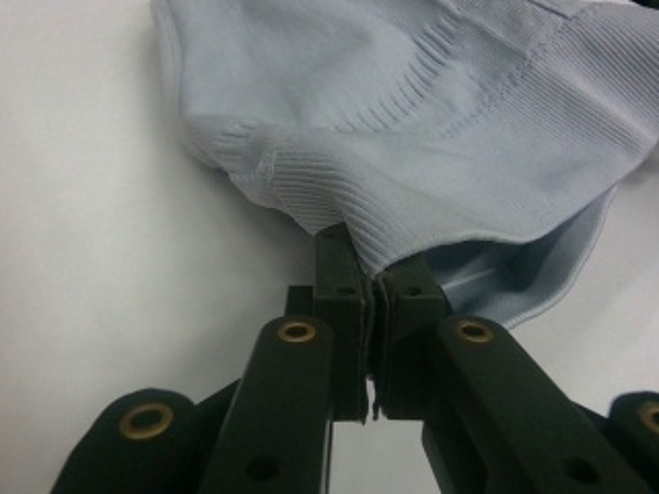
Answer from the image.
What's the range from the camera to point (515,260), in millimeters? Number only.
178
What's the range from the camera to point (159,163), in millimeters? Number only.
213
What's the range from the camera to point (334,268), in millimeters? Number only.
93
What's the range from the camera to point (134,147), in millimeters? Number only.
216
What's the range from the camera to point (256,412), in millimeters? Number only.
56
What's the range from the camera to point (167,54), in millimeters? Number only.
193
